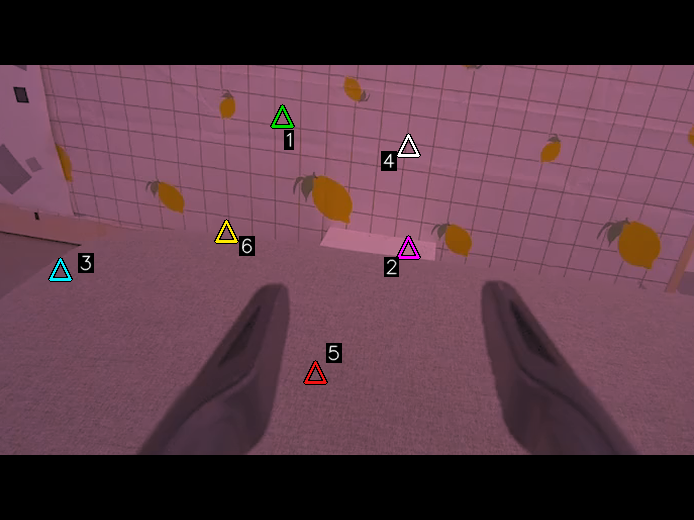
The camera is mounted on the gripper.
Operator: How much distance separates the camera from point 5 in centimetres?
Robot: around 30.8 centimetres
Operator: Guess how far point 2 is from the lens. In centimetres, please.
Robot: around 94.8 centimetres
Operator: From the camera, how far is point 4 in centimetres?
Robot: around 89.6 centimetres
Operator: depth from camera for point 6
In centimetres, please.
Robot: around 103.9 centimetres
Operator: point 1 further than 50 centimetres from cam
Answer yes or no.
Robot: yes
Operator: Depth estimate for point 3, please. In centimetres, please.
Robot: around 43.1 centimetres
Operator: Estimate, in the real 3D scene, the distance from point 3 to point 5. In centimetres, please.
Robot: around 26.6 centimetres
